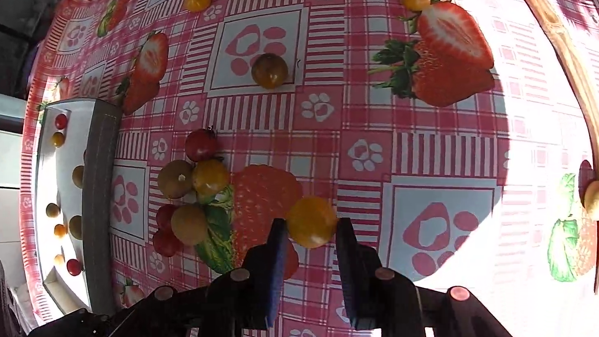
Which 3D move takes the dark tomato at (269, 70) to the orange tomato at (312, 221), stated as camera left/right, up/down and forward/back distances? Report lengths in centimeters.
2.5cm to the right, 7.9cm down, 3.1cm back
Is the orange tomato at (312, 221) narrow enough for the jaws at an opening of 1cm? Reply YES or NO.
NO
